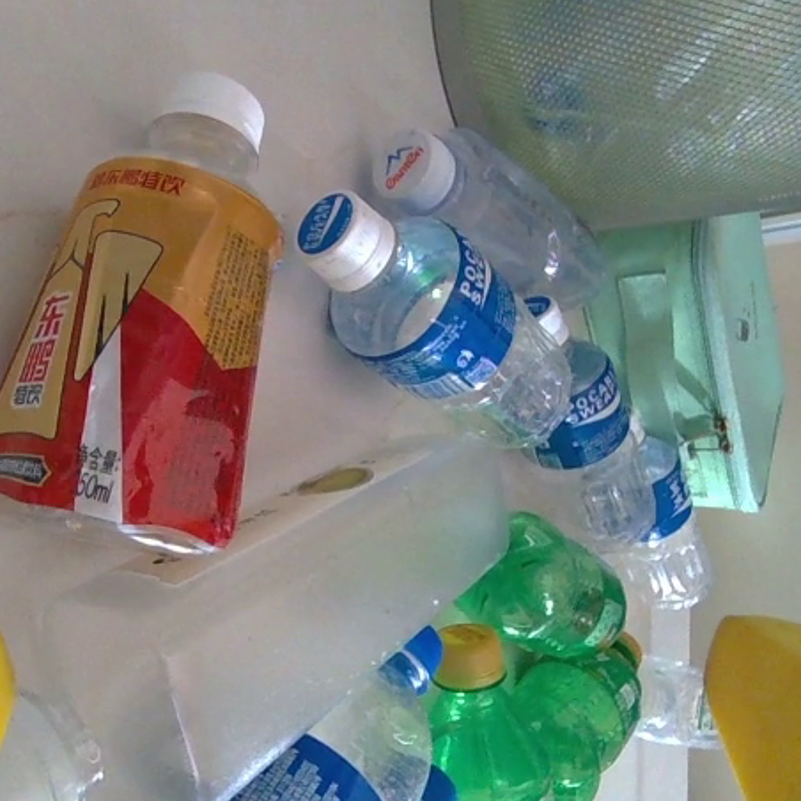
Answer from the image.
<question>Approach-axis distance from fingertips to the blue label at [456, 357], please. Use a full sentence.</question>
<answer>In the pointing direction, the distance still to close between the jaws and the blue label at [456, 357] is 17.6 cm.</answer>
<question>Are my fingertips within 10 cm of the blue-labelled bottle at [424, 309]?</question>
<answer>no</answer>
<question>If the jaws kept going straight ahead, would they pass within 3.4 cm of the blue label at [456, 357]?</question>
<answer>no</answer>
